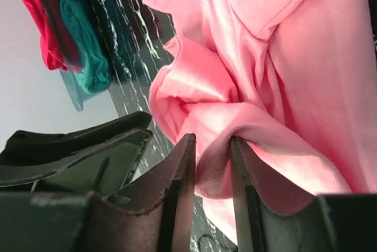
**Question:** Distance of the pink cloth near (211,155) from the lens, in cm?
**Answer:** 14.6 cm

